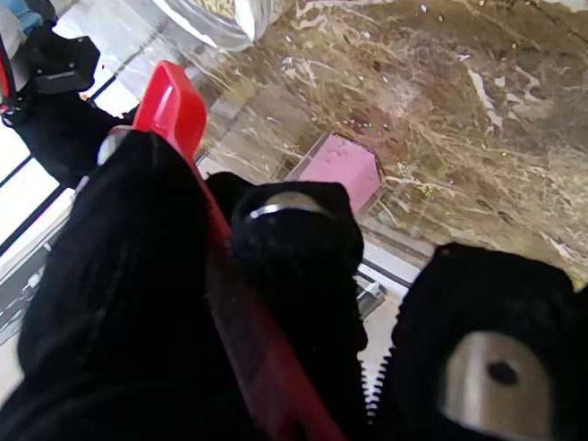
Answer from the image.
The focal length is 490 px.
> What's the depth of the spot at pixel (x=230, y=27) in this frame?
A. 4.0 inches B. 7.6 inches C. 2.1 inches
B. 7.6 inches
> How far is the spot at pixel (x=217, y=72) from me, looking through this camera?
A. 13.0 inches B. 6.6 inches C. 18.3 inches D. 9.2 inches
C. 18.3 inches
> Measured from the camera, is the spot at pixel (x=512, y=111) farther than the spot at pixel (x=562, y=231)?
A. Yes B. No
B. No
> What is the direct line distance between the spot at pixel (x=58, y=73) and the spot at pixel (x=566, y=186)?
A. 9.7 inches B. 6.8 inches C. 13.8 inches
C. 13.8 inches
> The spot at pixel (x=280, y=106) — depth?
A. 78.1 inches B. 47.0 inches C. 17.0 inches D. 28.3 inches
C. 17.0 inches
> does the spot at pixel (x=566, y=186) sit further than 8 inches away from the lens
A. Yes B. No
A. Yes
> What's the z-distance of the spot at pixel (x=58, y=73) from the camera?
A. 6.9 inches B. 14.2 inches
B. 14.2 inches
